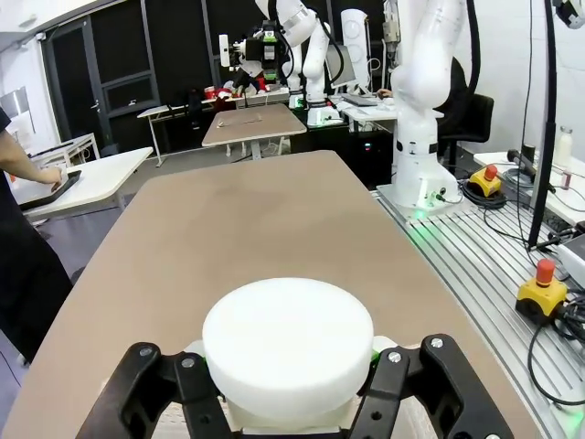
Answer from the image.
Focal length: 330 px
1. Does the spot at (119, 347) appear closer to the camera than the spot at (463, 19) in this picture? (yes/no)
yes
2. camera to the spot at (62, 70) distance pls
3.802 m
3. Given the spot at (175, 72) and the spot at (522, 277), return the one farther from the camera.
the spot at (175, 72)
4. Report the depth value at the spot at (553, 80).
0.432 m
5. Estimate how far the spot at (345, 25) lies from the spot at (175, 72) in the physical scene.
2.396 m
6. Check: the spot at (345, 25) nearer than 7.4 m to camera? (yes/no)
yes
